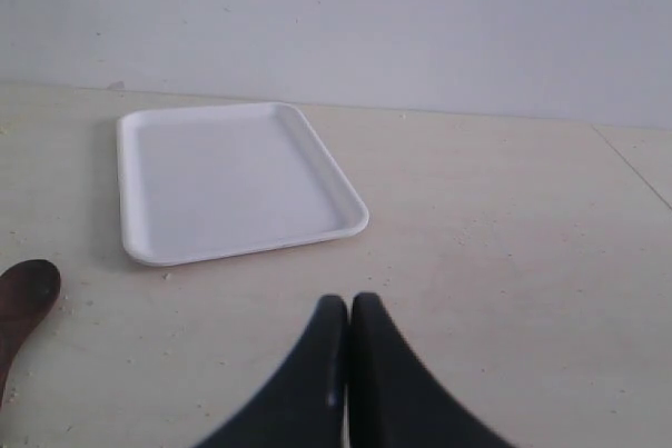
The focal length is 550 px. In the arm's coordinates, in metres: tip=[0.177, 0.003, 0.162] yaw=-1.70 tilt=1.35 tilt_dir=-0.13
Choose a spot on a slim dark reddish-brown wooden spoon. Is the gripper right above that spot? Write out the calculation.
Slim dark reddish-brown wooden spoon: at (30, 282)
Where the gripper would land: below the picture
Offset right in the picture ≈ -0.196 m
Offset up in the picture ≈ 0.182 m
Picture right, in the arm's axes = (cos(yaw), sin(yaw)) = (cos(-1.70), sin(-1.70)) = (-0.129, -0.992)
Picture up, in the arm's axes = (-sin(yaw), cos(yaw)) = (0.992, -0.129)
Move = offset right · picture right + offset up · picture up = -0.196 · (-0.129, -0.992) + 0.182 · (0.992, -0.129) = (0.206, 0.171) m
New position = tip + move = (0.177, 0.003) + (0.206, 0.171) = (0.383, 0.174) m
Distance to move = √(0.206² + 0.171²) = 0.268 m
Lined up (within 0.02 m)? 0.268 ≥ 0.02, so no
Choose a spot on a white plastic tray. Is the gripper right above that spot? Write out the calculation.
White plastic tray: at (236, 179)
Where the gripper would land: below the picture
Offset right in the picture ≈ -0.096 m
Offset up in the picture ≈ 0.354 m
Picture right, in the arm's axes = (cos(yaw), sin(yaw)) = (cos(-1.70), sin(-1.70)) = (-0.129, -0.992)
Picture up, in the arm's axes = (-sin(yaw), cos(yaw)) = (0.992, -0.129)
Move = offset right · picture right + offset up · picture up = -0.096 · (-0.129, -0.992) + 0.354 · (0.992, -0.129) = (0.364, 0.050) m
New position = tip + move = (0.177, 0.003) + (0.364, 0.050) = (0.541, 0.053) m
Distance to move = √(0.364² + 0.050²) = 0.367 m
Lined up (within 0.02 m)? 0.367 ≥ 0.02, so no
